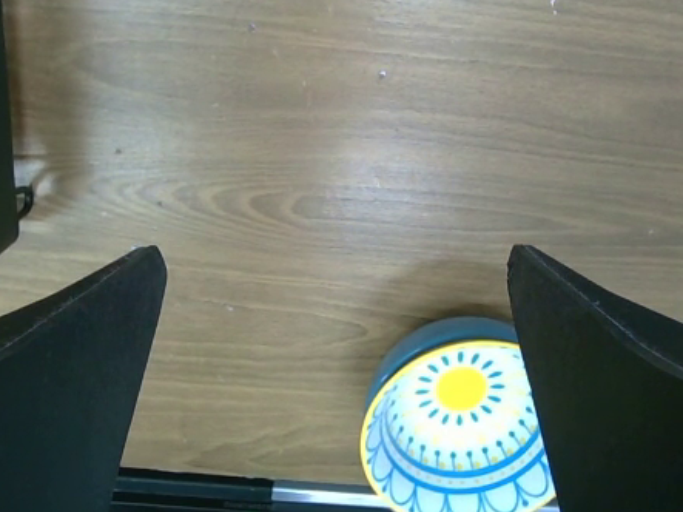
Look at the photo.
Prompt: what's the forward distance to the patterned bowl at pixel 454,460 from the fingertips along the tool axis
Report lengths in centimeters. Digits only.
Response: 2.3

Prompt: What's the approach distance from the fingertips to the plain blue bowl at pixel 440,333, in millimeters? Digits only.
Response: 62

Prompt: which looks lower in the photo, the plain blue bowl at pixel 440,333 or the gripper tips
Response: the plain blue bowl at pixel 440,333

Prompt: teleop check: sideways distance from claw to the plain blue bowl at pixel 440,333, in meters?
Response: right: 0.050

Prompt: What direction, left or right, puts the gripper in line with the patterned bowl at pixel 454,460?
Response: right

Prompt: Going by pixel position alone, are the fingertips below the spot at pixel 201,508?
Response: no

